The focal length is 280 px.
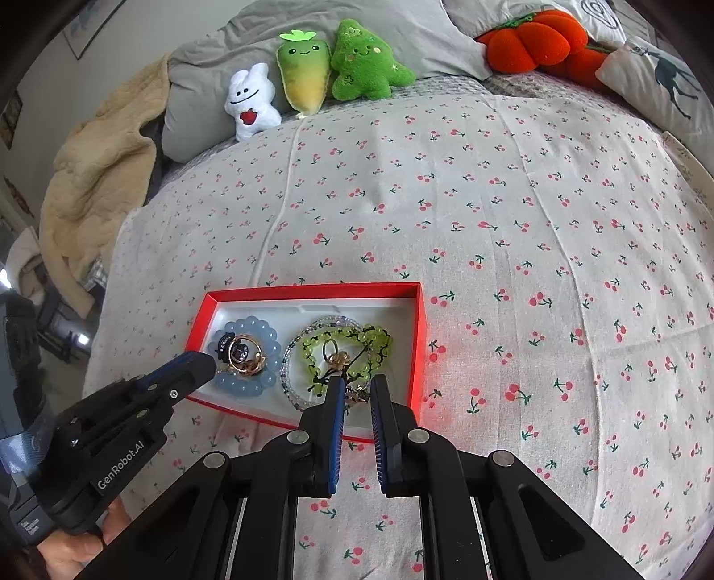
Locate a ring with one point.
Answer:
[333, 350]

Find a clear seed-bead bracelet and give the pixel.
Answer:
(295, 357)

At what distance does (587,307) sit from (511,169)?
0.589 feet

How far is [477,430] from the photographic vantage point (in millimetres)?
152

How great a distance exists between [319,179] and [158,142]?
0.72m

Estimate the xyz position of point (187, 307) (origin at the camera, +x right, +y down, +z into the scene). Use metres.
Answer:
(-0.210, -0.008, 0.291)

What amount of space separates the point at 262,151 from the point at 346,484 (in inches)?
17.39

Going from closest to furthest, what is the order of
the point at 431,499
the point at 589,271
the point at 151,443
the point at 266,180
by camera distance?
the point at 431,499
the point at 151,443
the point at 589,271
the point at 266,180

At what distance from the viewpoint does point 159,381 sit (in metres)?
0.12

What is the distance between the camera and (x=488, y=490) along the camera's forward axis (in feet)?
0.20

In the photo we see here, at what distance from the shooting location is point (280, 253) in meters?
0.27

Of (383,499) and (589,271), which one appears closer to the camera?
(383,499)

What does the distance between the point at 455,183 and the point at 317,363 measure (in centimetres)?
23.2

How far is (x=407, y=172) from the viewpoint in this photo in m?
0.27

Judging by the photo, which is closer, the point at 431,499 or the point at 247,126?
the point at 431,499

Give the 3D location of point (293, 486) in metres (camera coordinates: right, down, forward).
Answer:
(-0.018, 0.048, 0.063)

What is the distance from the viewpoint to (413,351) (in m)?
0.14

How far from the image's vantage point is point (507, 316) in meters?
0.18

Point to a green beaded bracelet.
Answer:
(379,339)

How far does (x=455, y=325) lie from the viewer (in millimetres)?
194
